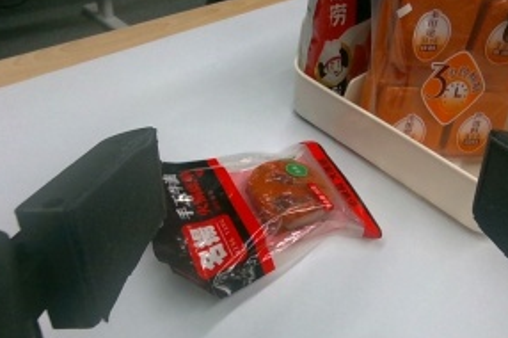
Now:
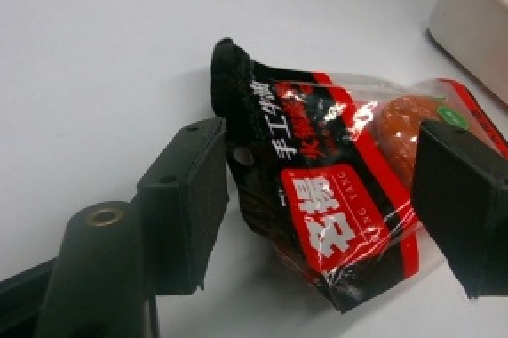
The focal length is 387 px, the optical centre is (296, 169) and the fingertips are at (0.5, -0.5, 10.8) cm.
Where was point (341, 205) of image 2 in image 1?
[220, 238]
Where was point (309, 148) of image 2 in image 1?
[202, 209]
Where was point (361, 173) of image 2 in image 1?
[233, 218]
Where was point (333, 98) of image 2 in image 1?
[216, 175]
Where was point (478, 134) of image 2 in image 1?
[318, 176]
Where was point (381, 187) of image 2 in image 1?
[243, 224]
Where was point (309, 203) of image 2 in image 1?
[201, 241]
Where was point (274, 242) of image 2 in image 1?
[174, 266]
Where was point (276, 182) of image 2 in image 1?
[178, 233]
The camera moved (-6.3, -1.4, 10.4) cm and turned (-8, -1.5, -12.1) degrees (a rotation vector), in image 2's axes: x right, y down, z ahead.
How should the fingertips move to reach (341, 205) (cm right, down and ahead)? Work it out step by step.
In image 1: (220, 238)
Lens distortion: small
Corrected for the turn = (220, 238) rotated by (8, 1.5, 12.1) degrees = (224, 167)
Shift in x = 224 − 341 = -117 px
Pixels from centre = 224 − 296 = -72 px
Depth = (focal length × move right − pixels from centre × move ahead) / shift = (387 × (-6.3) − (-72) × 10.4) / (-117) = (-2438.1 − (-748.8)) / (-117) = -1689.3 / (-117) = 14.4 cm
Right of the camera = (x − centre x) × depth / focal length = (341 − 296) × 14.4 / 387 = 1.7 cm
Down from the camera = (y − centre y) × depth / focal length = (205 − 169) × 14.4 / 387 = 1.3 cm
From the fingertips = (right, down, depth) − fingertips = (1.7, 1.3, 14.4) − (0.5, -0.5, 10.8) = (1.2, 1.8, 3.6) cm
Between the fingers? no
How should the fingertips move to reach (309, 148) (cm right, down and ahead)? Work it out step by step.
In image 1: (202, 209)
Lens distortion: small
Corrected for the turn = (202, 209) rotated by (8, 1.5, 12.1) degrees = (212, 136)
Shift in x = 212 − 309 = -97 px
Pixels from centre = 212 − 296 = -84 px
Depth = (focal length × move right − pixels from centre × move ahead) / shift = (387 × (-6.3) − (-84) × 10.4) / (-97) = (-2438.1 − (-873.6)) / (-97) = -1564.5 / (-97) = 16.1 cm
Right of the camera = (x − centre x) × depth / focal length = (309 − 296) × 16.1 / 387 = 0.5 cm
Down from the camera = (y − centre y) × depth / focal length = (148 − 169) × 16.1 / 387 = -0.9 cm
From the fingertips = (right, down, depth) − fingertips = (0.5, -0.9, 16.1) − (0.5, -0.5, 10.8) = (0.0, -0.4, 5.3) cm
Between the fingers? no
